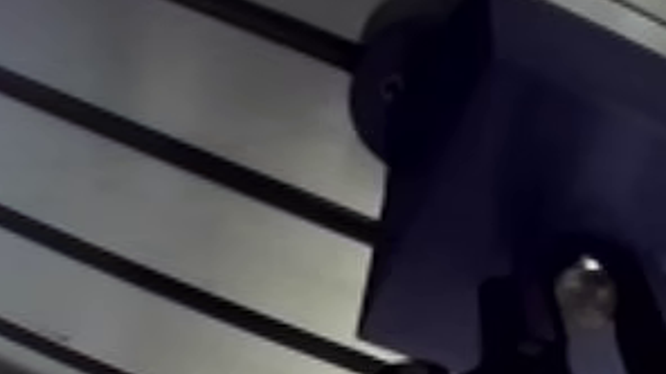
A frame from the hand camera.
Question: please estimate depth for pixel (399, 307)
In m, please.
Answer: ~0.19 m

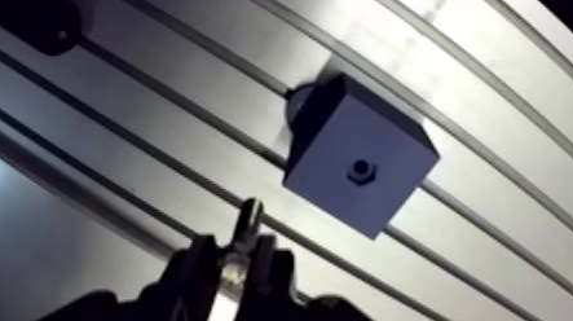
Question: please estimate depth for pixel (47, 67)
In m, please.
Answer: ~0.38 m

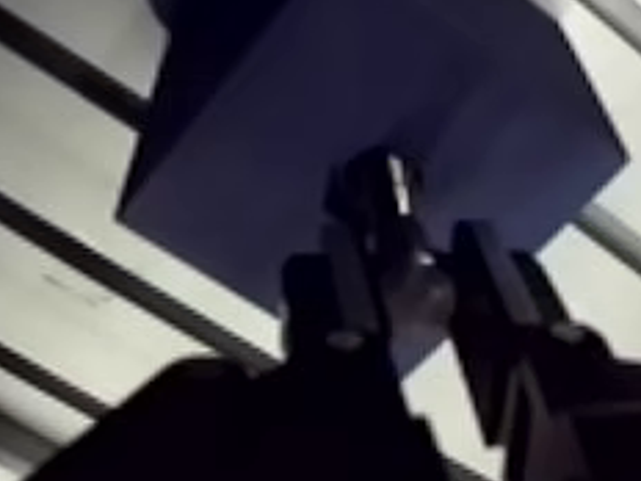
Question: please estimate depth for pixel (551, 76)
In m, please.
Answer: ~0.21 m

